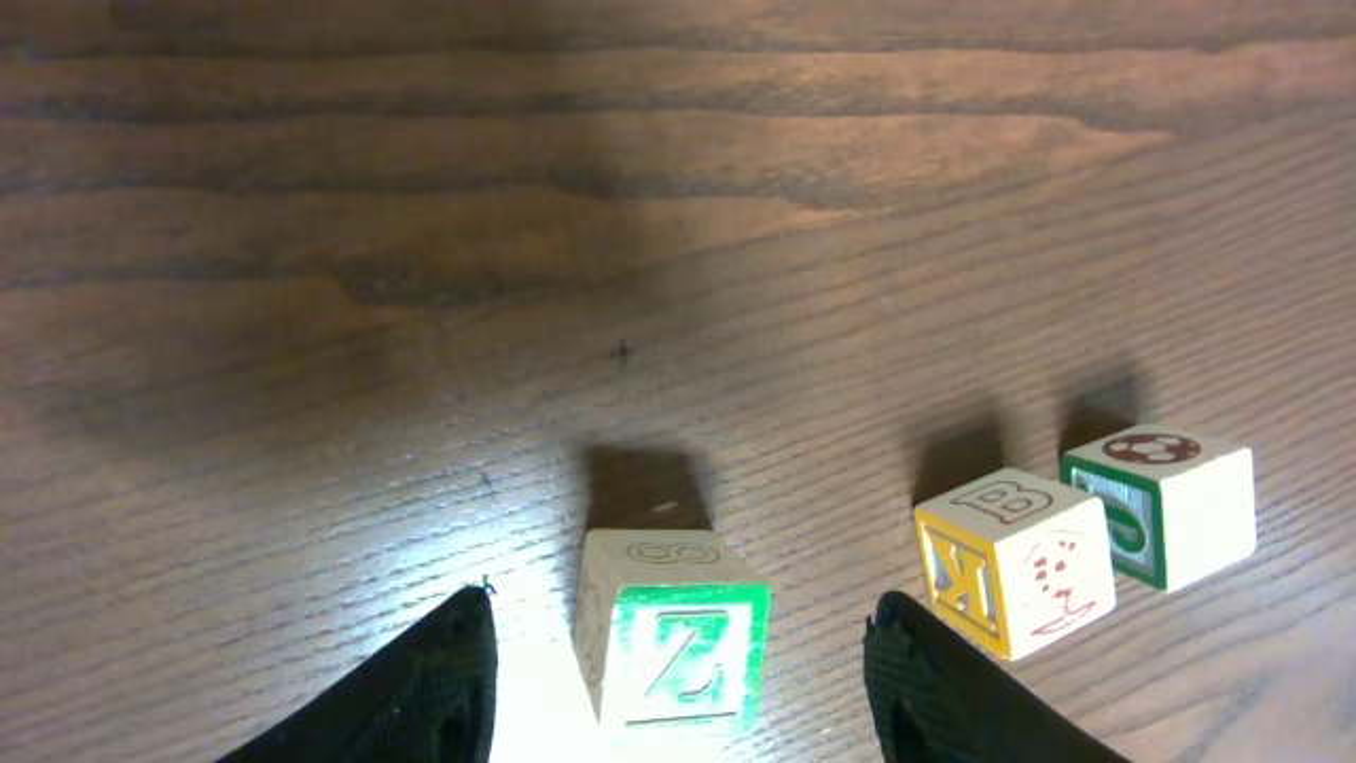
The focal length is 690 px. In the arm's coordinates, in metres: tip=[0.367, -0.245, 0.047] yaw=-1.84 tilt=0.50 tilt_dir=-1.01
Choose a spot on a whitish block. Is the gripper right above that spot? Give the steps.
Whitish block: at (674, 602)
Where the gripper would land: (617, 552)
Offset right in the picture ≈ 0.007 m
Offset up in the picture ≈ -0.006 m
Picture right, in the arm's axes = (cos(yaw), sin(yaw)) = (cos(-1.84), sin(-1.84)) = (-0.266, -0.964)
Picture up, in the arm's axes = (-sin(yaw), cos(yaw)) = (0.964, -0.266)
Move = offset right × picture right + offset up × picture up = 0.007 × (-0.266, -0.964) + (-0.006) × (0.964, -0.266) = (-0.008, -0.005) m
New position = tip + move = (0.367, -0.245) + (-0.008, -0.005) = (0.359, -0.250) m
Distance to move = √((-0.008)² + (-0.005)²) = 0.009 m
Lined up (within 0.02 m)? 0.009 < 0.02, so yes
